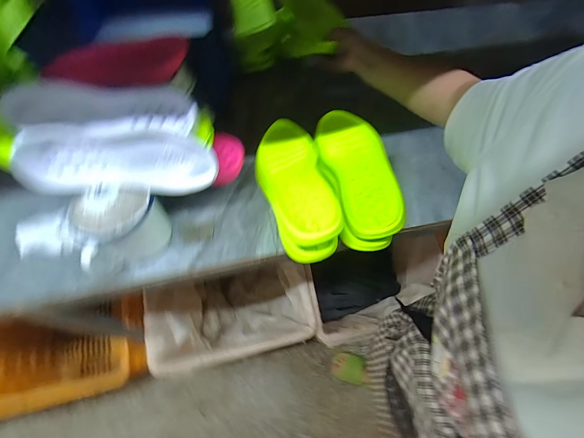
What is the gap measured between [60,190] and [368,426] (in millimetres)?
1282

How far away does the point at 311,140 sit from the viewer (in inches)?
20.49

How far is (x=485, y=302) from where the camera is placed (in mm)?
214

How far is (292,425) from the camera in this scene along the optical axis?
3.539 feet

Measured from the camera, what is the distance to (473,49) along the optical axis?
0.767m

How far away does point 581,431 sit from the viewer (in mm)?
146

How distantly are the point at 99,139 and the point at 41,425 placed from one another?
1442 millimetres

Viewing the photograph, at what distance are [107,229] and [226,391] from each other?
3.436ft

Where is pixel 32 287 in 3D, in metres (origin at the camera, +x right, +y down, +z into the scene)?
(-0.393, 0.104, 0.406)

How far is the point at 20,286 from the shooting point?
15.92 inches

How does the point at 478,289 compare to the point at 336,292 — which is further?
the point at 336,292

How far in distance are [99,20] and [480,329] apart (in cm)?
121.9

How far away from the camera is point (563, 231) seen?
6.20 inches

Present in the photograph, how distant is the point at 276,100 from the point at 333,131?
0.215 m

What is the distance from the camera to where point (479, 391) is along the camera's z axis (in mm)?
203

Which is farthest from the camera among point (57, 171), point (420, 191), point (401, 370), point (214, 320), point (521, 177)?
point (214, 320)

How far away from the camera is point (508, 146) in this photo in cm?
24.8

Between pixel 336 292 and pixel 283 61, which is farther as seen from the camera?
pixel 336 292

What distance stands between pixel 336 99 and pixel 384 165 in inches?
10.26

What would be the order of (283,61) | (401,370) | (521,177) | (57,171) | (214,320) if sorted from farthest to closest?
(214,320) → (283,61) → (401,370) → (57,171) → (521,177)

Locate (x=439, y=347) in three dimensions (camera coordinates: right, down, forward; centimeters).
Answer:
(15.2, 13.2, 28.1)

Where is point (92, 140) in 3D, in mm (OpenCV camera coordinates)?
(-255, -101, 340)
